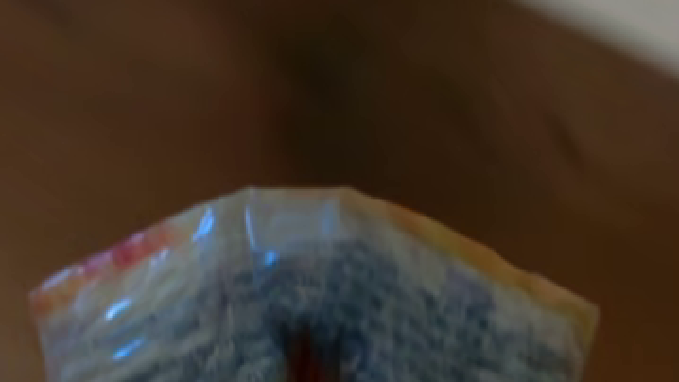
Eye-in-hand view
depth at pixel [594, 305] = 0.40 meters.
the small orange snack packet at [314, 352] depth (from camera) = 0.06 meters.
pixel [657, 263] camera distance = 0.42 meters.
